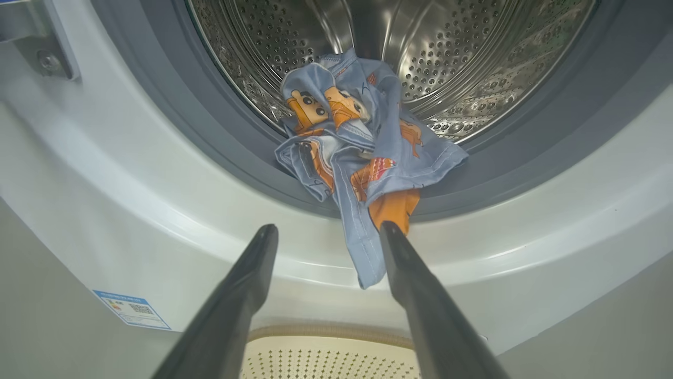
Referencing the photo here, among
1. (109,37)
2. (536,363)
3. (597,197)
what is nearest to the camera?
(109,37)

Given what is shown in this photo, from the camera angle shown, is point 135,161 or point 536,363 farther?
point 536,363

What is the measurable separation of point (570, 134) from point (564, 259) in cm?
12.6

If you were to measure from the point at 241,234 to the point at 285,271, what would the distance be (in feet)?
0.194

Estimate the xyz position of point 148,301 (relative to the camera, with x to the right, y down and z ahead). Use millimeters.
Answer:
(-221, 141, 299)

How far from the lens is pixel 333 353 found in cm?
33.8

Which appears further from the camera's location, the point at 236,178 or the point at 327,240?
the point at 327,240

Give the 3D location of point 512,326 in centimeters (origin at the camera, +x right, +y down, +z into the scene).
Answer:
(23.1, 18.7, 32.9)

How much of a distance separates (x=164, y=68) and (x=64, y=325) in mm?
464

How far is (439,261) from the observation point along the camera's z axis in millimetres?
261

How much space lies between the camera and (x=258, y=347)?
30.5 cm

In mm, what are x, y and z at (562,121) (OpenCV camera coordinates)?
(165, -44, 184)

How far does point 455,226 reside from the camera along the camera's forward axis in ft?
0.759

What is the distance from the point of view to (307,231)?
0.761ft

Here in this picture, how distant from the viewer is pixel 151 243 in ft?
0.724

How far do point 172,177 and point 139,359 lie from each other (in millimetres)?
339

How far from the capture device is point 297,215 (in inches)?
8.64

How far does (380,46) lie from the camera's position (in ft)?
1.392

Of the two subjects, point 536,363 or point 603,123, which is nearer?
point 603,123

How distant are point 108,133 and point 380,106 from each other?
0.204 metres

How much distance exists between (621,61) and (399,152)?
14.7cm

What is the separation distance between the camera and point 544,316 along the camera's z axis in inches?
12.11

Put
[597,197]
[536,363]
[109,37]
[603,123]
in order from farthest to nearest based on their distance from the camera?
1. [536,363]
2. [597,197]
3. [603,123]
4. [109,37]
